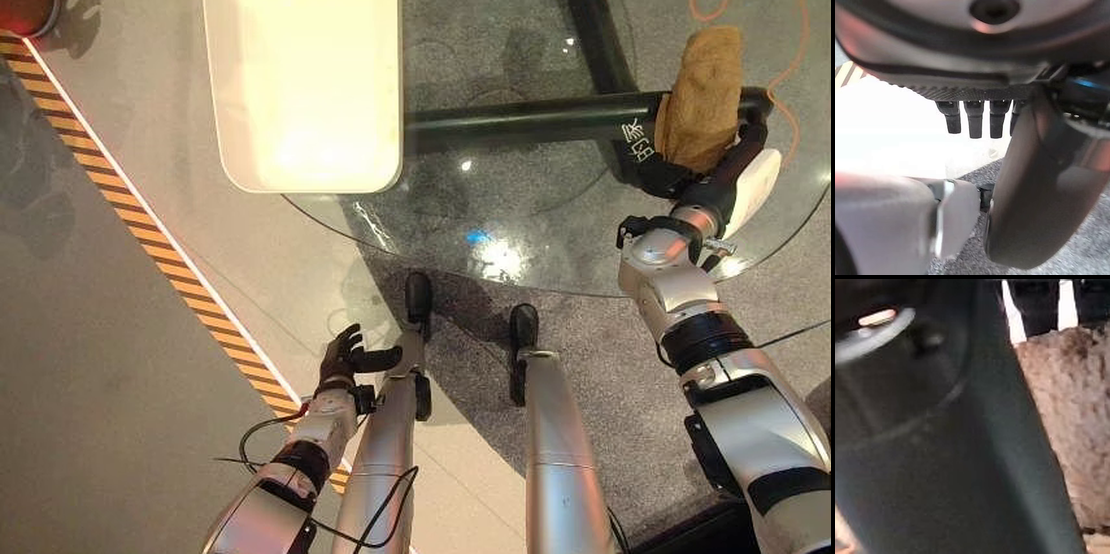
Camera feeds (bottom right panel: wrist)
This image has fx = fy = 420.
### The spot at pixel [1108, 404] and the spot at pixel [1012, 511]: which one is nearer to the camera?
the spot at pixel [1012, 511]

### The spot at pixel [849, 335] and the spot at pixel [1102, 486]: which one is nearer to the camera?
the spot at pixel [849, 335]

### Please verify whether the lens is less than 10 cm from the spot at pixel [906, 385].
yes

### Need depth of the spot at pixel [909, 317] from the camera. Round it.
roughly 5 cm

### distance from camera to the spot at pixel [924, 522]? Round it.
roughly 6 cm

